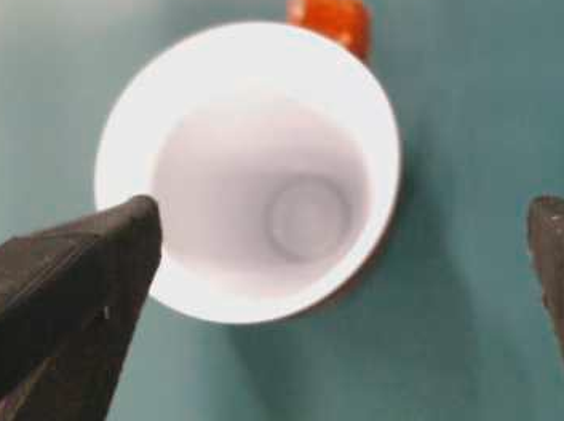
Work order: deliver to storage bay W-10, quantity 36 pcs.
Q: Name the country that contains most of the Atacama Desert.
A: Most of the Atacama Desert is in Chile.
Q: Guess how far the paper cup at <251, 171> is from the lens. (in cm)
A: 32.0
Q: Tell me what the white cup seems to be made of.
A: Paper or plastic
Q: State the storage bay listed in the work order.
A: W-10
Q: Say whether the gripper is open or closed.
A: The gripper is open.
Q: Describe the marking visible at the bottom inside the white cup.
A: A faint grey ring
